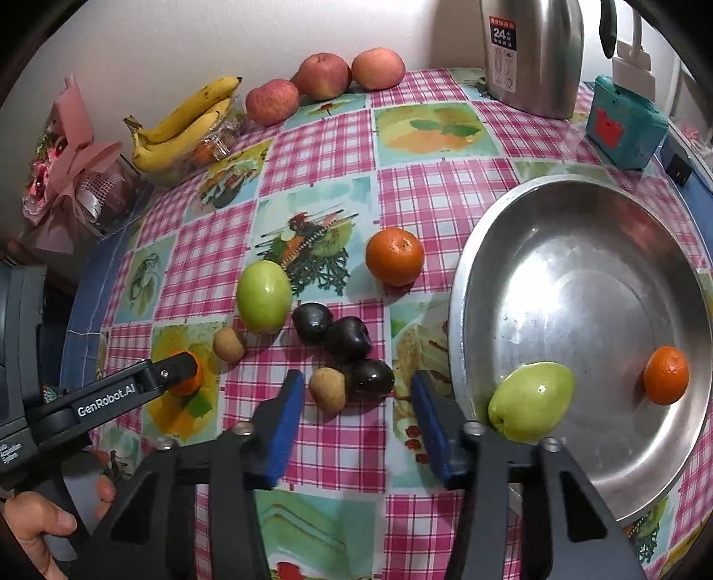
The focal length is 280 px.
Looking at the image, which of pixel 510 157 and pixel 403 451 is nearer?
pixel 403 451

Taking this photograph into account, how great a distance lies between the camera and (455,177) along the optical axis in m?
0.20

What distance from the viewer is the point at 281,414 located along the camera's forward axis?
86 millimetres

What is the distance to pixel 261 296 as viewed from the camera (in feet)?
0.54

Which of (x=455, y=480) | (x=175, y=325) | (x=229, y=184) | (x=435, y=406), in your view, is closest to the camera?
(x=455, y=480)

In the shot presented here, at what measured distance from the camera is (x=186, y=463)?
0.06 m

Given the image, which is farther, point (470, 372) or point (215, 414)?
point (215, 414)

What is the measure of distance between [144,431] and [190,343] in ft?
0.38

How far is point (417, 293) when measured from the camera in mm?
172

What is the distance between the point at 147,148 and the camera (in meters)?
0.29

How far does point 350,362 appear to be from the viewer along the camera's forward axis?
0.15 m

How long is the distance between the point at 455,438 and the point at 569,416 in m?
0.11

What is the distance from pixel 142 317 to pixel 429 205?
320mm

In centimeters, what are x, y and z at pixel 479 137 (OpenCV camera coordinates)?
(12.0, -16.3, 20.7)

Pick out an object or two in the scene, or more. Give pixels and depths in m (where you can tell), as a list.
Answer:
- kettle [535, 54]
- dark plum [372, 377]: 0.139 m
- green fruit [263, 297]: 0.164 m
- steel bowl [579, 214]: 0.144 m
- small brown fruit [328, 389]: 0.144 m
- basin [579, 290]: 0.140 m

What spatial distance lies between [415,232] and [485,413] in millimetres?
129

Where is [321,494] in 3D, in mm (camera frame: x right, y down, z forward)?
(-21, 116, 140)

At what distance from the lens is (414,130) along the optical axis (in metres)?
0.23
